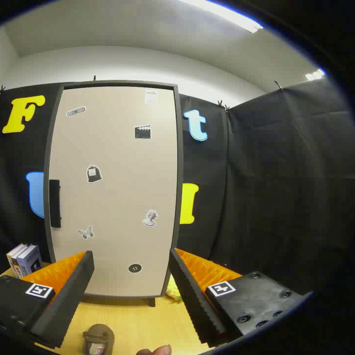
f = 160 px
From the camera, how far is the dark vertical handle at <54, 203>?
A: 0.30 meters
B: 0.19 meters
Answer: A
need distance the shoe cabinet at <114, 190> to the point at <140, 183>
A: 0.02 meters
B: 0.07 meters
C: 0.01 meters
D: 0.03 meters
Answer: B
From the camera, how far is the point at <110, 228>?
A: 0.17 meters
B: 0.04 meters
C: 0.08 meters
D: 0.35 meters
Answer: D
What's the z-distance of the clapperboard at <142, 131> from the camera?
A: 0.19 meters
B: 0.39 meters
Answer: B
Work out how far the butterfly at <85, 233> is from the camera's viewpoint.
A: 0.14 meters
B: 0.09 meters
C: 0.22 meters
D: 0.33 meters
Answer: D
Find the depth of the point at <140, 183>.
A: 0.39 meters
B: 0.20 meters
C: 0.75 meters
D: 1.45 meters
Answer: A
